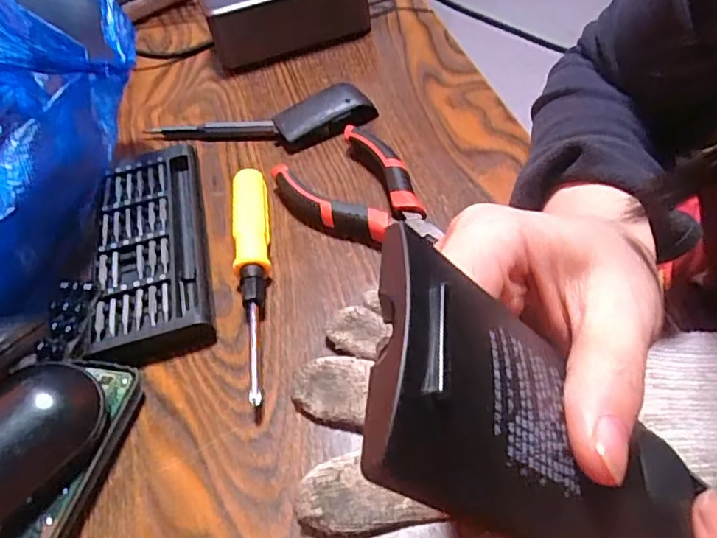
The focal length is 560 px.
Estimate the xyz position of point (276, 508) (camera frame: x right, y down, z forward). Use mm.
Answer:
(-34, 101, 242)

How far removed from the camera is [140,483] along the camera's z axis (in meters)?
0.258

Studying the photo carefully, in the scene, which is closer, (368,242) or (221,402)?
(221,402)

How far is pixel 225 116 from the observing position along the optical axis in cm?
43.8

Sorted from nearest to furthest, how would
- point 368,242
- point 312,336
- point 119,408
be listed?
1. point 119,408
2. point 312,336
3. point 368,242

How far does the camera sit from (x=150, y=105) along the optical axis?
0.450m

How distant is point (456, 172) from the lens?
357 millimetres

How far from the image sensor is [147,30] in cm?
52.4

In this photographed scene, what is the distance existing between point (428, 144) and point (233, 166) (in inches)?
5.32

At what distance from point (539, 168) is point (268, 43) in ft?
1.047

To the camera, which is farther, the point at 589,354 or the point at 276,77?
the point at 276,77

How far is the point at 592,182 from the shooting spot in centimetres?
21.7

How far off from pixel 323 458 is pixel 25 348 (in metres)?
0.142

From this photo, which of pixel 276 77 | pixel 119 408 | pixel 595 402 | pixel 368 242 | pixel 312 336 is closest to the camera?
pixel 595 402

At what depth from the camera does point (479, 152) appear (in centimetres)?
36.8

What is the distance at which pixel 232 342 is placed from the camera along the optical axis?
300 millimetres

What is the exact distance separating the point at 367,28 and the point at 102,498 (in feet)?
1.295

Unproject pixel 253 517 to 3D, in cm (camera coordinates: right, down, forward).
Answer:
(-4.4, 10.4, 24.1)

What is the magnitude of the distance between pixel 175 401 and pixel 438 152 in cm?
22.1

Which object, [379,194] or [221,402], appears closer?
[221,402]

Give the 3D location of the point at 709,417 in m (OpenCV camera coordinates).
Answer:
(0.146, 0.062, 0.226)

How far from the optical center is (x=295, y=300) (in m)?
0.312

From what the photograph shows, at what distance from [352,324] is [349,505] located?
88 millimetres
